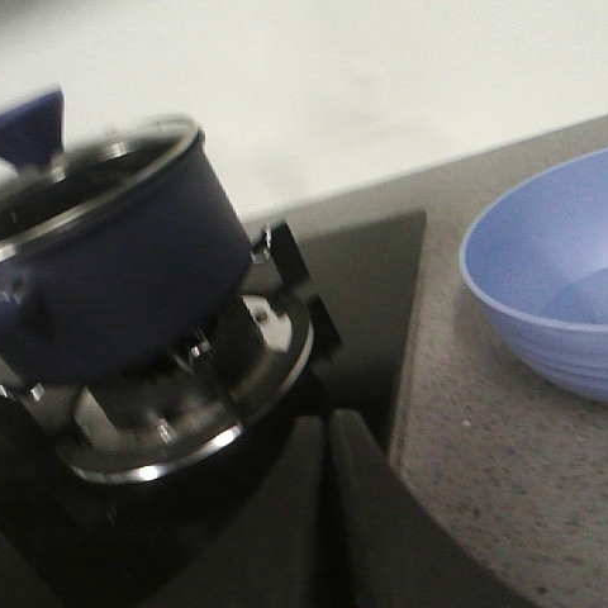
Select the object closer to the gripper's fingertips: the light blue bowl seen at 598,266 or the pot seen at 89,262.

pot

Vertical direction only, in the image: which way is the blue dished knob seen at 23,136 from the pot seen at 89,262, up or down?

up

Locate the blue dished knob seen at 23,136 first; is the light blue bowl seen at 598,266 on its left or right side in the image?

right

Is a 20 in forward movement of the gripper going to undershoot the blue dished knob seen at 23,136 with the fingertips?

no

